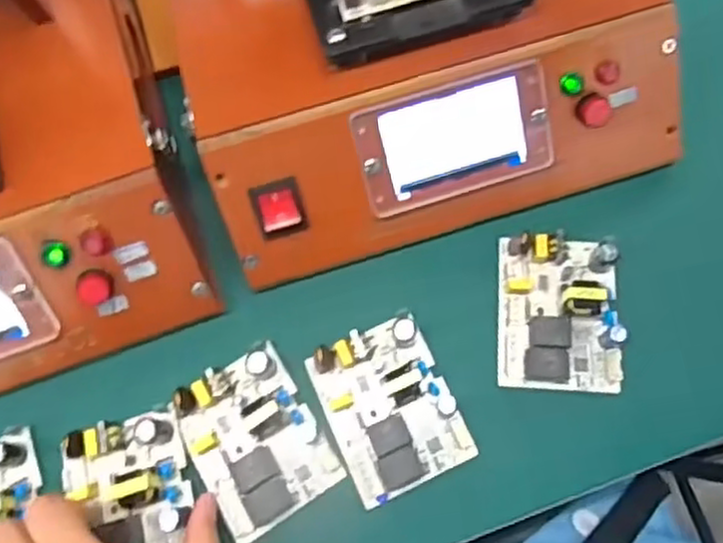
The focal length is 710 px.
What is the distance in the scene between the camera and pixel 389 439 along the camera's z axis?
361mm

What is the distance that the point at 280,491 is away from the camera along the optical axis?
369 mm

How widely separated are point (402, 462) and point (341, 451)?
0.03 metres

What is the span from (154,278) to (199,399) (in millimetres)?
66

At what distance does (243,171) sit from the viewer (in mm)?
354

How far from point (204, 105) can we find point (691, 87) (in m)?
0.26

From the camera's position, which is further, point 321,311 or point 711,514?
point 711,514

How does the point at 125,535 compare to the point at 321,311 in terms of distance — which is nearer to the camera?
the point at 125,535

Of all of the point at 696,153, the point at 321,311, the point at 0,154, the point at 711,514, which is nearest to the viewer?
the point at 0,154

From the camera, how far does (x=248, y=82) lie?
35.0 centimetres

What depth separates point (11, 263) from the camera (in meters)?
0.35

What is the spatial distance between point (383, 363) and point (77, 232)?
0.549ft

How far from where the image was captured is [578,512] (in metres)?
0.51

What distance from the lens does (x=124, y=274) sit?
365 mm

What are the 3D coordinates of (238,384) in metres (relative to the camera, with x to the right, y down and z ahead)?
(-0.064, 0.058, 0.384)

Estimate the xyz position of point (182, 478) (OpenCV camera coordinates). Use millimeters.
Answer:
(-89, 102, 373)

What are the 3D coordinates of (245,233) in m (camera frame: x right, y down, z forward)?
(-0.060, -0.021, 0.370)

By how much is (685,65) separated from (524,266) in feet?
0.45

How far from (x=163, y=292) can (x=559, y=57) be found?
0.24 meters

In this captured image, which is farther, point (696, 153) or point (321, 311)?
point (321, 311)

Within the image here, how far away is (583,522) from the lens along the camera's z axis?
0.50 meters

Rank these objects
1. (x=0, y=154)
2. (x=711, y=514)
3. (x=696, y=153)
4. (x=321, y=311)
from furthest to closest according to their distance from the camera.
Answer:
(x=711, y=514) → (x=321, y=311) → (x=696, y=153) → (x=0, y=154)

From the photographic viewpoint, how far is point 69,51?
0.37 m
